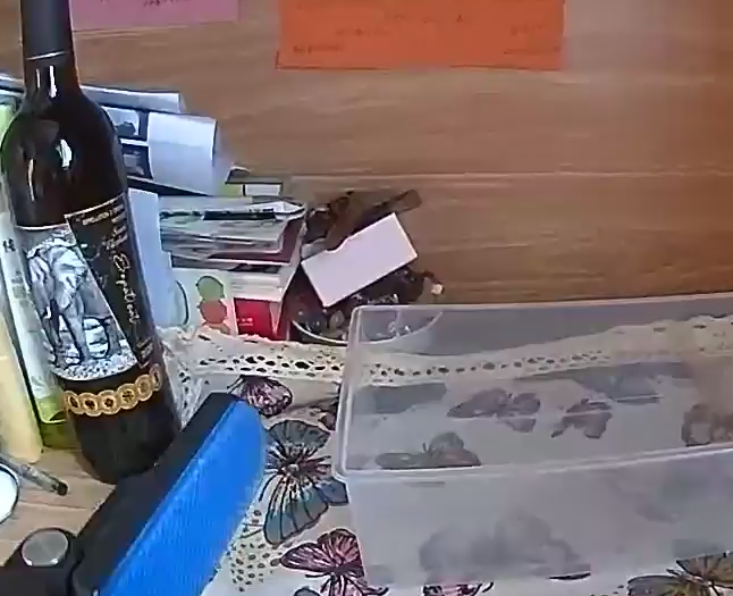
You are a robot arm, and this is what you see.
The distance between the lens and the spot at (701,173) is 50 cm.
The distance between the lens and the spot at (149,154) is 39 cm.
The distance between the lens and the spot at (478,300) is 55 cm.
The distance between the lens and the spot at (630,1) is 45 cm.
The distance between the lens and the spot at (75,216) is 33 cm.
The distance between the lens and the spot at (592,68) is 47 cm.
